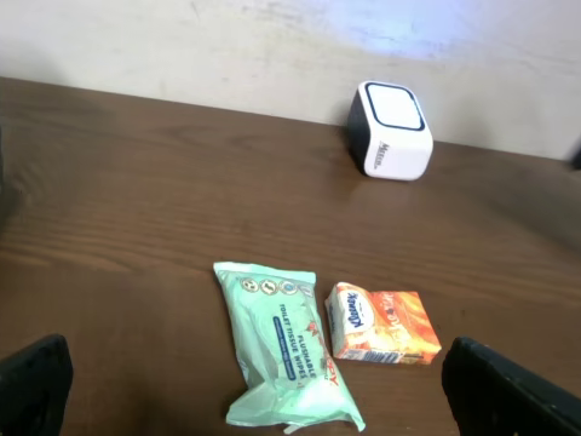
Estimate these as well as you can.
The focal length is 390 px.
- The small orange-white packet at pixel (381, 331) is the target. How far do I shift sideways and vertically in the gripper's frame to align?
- Shift 9.0 cm right and 12.0 cm down.
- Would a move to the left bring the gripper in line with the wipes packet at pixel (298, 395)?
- no
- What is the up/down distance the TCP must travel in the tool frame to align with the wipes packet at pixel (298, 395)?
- Jog 12.2 cm down.
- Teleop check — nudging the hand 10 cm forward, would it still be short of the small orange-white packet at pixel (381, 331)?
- yes
